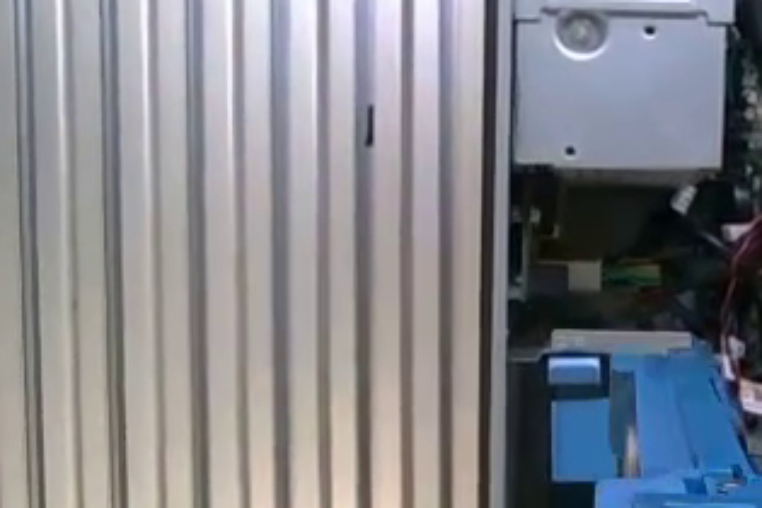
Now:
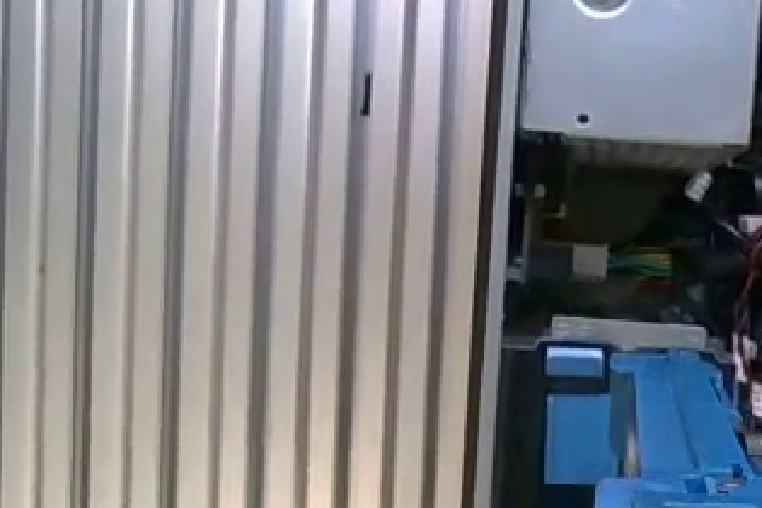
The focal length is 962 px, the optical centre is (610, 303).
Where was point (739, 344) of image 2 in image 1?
[726, 345]
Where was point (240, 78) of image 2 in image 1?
[250, 118]
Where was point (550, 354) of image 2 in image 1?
[551, 365]
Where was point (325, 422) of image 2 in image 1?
[345, 435]
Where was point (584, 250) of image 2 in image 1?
[578, 267]
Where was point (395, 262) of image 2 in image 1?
[403, 283]
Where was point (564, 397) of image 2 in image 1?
[567, 402]
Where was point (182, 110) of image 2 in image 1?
[197, 150]
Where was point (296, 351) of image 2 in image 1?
[314, 371]
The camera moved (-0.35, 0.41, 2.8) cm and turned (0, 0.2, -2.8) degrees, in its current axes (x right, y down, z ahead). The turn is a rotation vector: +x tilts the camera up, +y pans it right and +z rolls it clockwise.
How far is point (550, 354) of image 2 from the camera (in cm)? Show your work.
Same point in image 1: (551, 365)
Lens distortion: small
With the camera's turn undone = (551, 365) rotated by (0, -0.2, 2.8) degrees = (545, 362)
Shift in y = 362 - 354 = 8 px, too small to triangulate
Estimated depth ~ 27.5 cm
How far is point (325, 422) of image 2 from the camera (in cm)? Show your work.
Same point in image 1: (345, 435)
Lens distortion: small
With the camera's turn undone = (345, 435) rotated by (0, -0.2, 2.8) degrees = (335, 422)
Shift in x = 335 - 325 = 10 px
Pixels from centre = 335 - 610 = -275 px
Depth = (focal length * move right - pixels from centre * move ahead) / shift = (962 * (-0.35) - (-275) * 2.8) / 10 = (-336.7 - (-770)) / 10 = 433.3 / 10 = 43.3 cm
